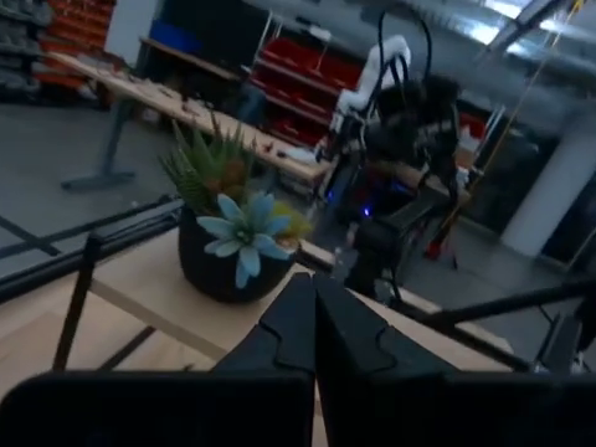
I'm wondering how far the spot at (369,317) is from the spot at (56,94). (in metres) 4.636 metres
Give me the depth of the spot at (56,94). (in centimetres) 383.3 centimetres
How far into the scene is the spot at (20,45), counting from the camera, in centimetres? 337.0 centimetres
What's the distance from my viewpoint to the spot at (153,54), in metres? 4.008 metres
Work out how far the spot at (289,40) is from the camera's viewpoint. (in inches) 143.1 inches
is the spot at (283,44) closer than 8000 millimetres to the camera yes
